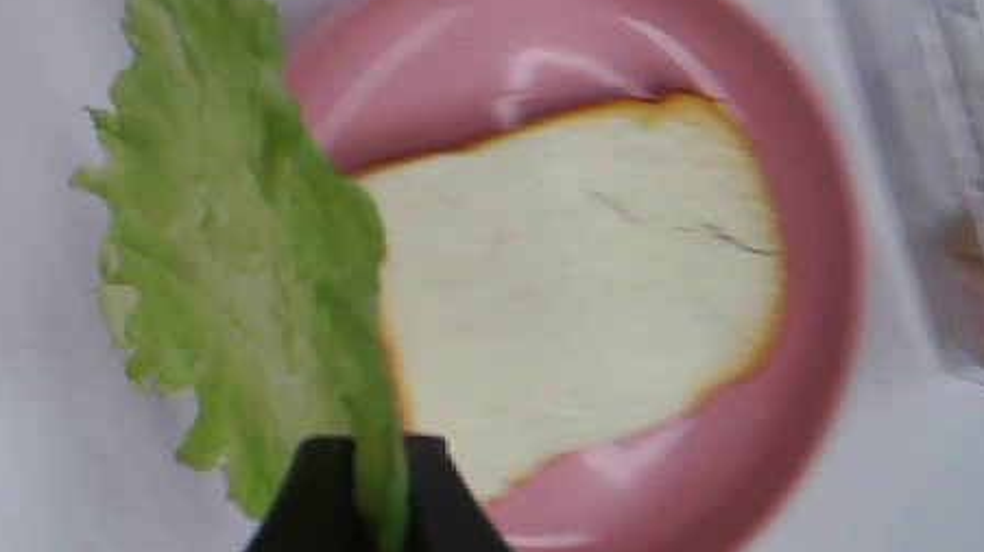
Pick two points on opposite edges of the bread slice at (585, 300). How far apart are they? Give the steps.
Actual size ~ 9.6 cm
Opposite edges: (533, 124), (625, 434)
Size in the image = sqrt((625 - 533)**2 + (434 - 124)**2) = 323 px
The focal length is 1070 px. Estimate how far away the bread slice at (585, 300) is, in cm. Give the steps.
Depth = focal length * actual size / size in the image = 1070 * 9.6 / 323 = 31.8 cm
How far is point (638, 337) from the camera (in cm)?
32.2
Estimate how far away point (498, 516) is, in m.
0.332
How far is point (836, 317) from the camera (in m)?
0.339
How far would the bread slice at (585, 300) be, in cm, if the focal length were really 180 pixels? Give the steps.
Depth = focal length * actual size / size in the image = 180 * 9.6 / 323 = 5.3 cm
